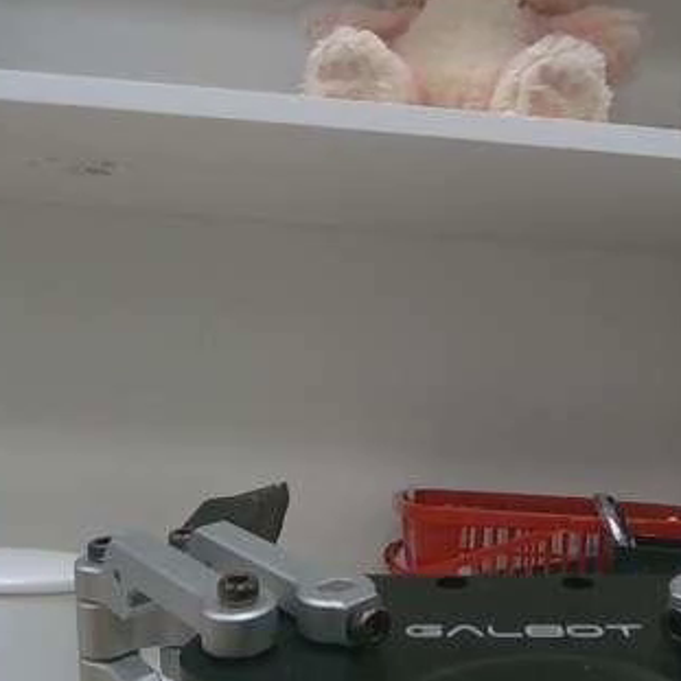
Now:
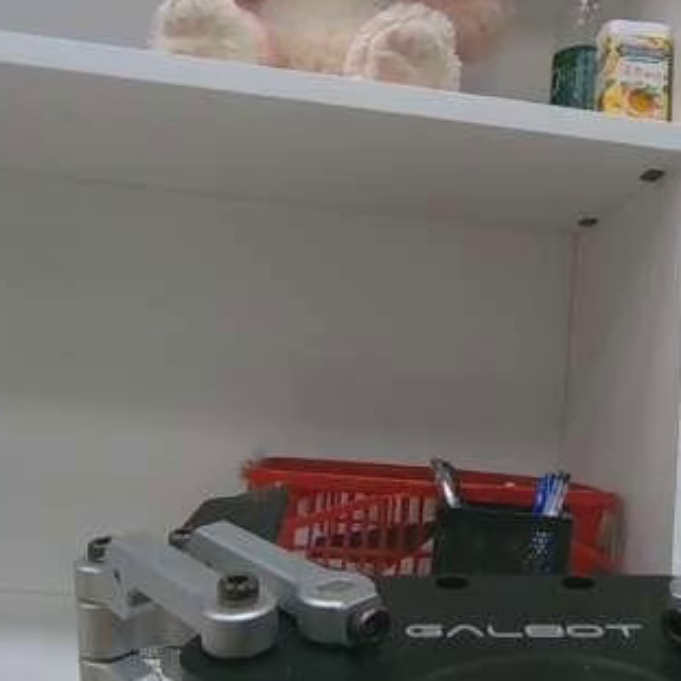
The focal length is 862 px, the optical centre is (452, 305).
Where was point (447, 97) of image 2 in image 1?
[598, 129]
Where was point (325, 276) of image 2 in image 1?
[459, 307]
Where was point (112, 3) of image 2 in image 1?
[245, 45]
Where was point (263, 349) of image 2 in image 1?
[401, 381]
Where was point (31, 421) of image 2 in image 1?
[181, 456]
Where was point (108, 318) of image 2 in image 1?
[250, 354]
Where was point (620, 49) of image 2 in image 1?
out of view
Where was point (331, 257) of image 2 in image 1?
[465, 287]
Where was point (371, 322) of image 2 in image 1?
[506, 352]
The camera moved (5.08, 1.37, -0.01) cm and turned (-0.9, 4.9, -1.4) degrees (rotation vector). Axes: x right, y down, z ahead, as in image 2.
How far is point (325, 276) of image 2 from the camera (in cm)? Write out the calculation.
Match in image 1: (459, 307)
Lens distortion: small
Corrected for the turn = (459, 307) rotated by (0.9, -4.9, 1.4) degrees = (385, 293)
Disparity in x = 385 − 325 = 60 px
Pixels from centre = 385 − 452 = -67 px
Depth = (focal length × move right − pixels from centre × move ahead) ÷ disparity = (862 × 5.08 − (-67) × (-0.01)) ÷ 60 = (4378.96 − 0.67) ÷ 60 = 4378.29 ÷ 60 = 73.0 cm
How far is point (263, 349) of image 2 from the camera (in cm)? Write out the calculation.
Match in image 1: (401, 381)
Lens distortion: small
Corrected for the turn = (401, 381) rotated by (0.9, -4.9, 1.4) degrees = (325, 366)
Disparity in x = 325 − 263 = 62 px
Pixels from centre = 325 − 452 = -127 px
Depth = (focal length × move right − pixels from centre × move ahead) ÷ disparity = (862 × 5.08 − (-127) × (-0.01)) ÷ 62 = (4378.96 − 1.27) ÷ 62 = 4377.69 ÷ 62 = 70.6 cm
